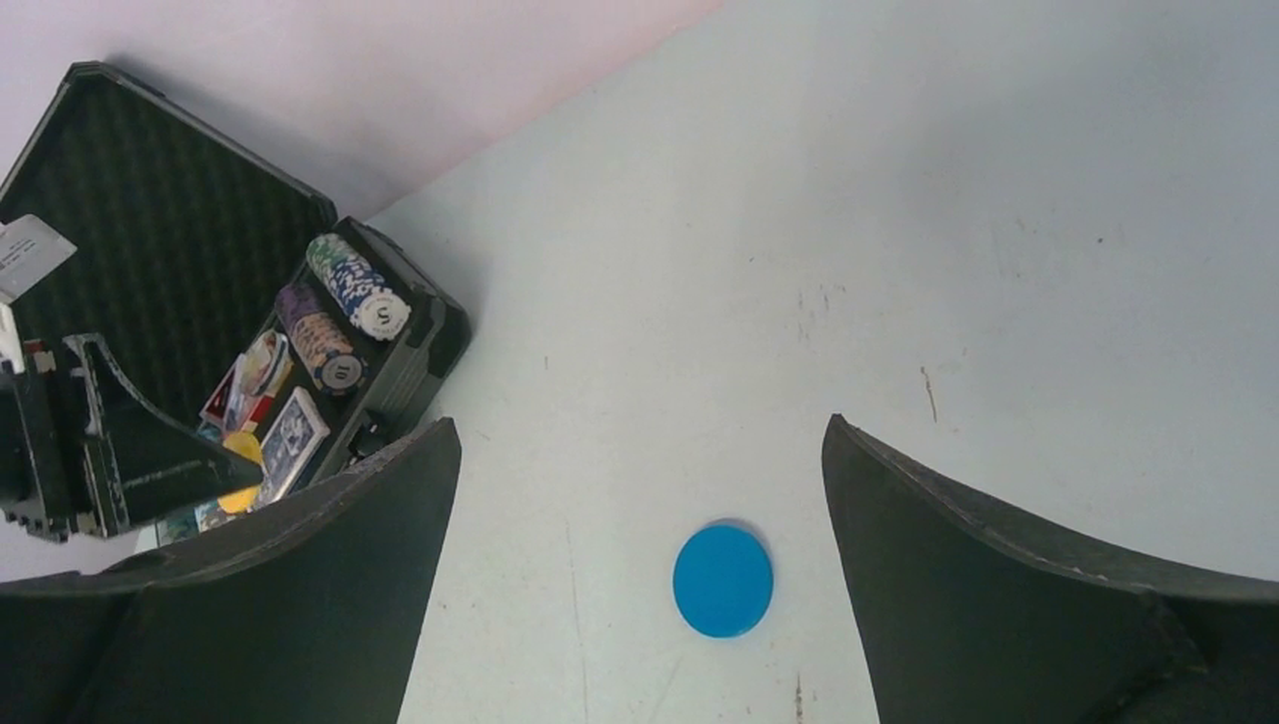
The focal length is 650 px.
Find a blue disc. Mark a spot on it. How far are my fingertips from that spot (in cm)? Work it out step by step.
Where the fingertips would meet: pixel (637, 436), depth ≈ 14.9 cm
Blue disc: pixel (721, 564), depth ≈ 30.2 cm
Ahead = object depth - fingertip depth = 30.2 - 14.9 = 15.3 cm
Right of the fingertips ≈ 3.7 cm
Down from the fingertips ≈ 7.7 cm
Distance = √(ahead² + right² + down²) = √(15.3² + 3.7² + 7.7²) = 17.5 cm
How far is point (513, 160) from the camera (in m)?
0.541
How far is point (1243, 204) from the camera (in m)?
0.235
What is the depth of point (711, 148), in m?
0.409
